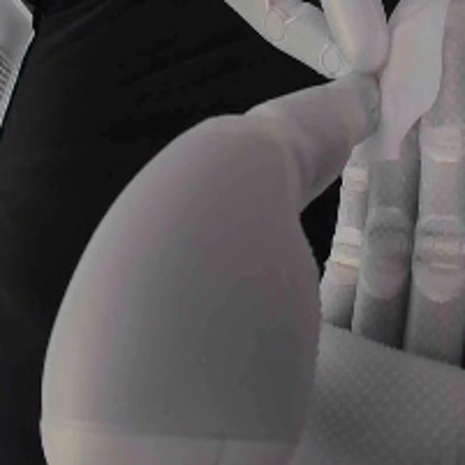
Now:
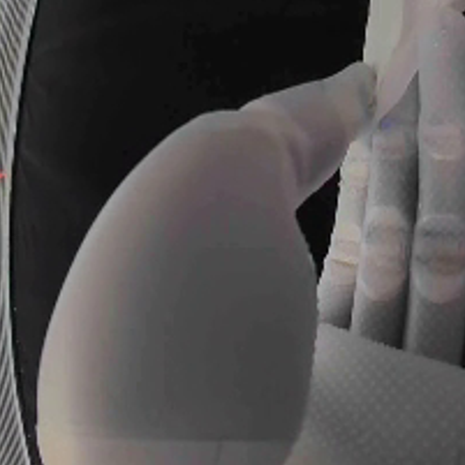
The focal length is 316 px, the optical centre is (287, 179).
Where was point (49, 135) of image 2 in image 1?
[6, 254]
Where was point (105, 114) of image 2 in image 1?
[64, 245]
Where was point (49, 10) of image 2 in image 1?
[15, 128]
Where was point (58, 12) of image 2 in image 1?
[24, 132]
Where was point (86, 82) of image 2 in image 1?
[47, 209]
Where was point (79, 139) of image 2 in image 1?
[36, 266]
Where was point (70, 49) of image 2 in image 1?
[33, 173]
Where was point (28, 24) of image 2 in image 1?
out of view
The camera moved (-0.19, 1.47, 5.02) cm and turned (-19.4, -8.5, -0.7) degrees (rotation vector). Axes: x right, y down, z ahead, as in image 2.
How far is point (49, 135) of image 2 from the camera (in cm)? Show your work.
Match in image 1: (6, 254)
Lens distortion: too large to triangulate
Depth by eye ≈ 89.8 cm
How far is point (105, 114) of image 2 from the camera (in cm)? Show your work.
Match in image 1: (64, 245)
Lens distortion: too large to triangulate
Depth by eye ≈ 76.7 cm
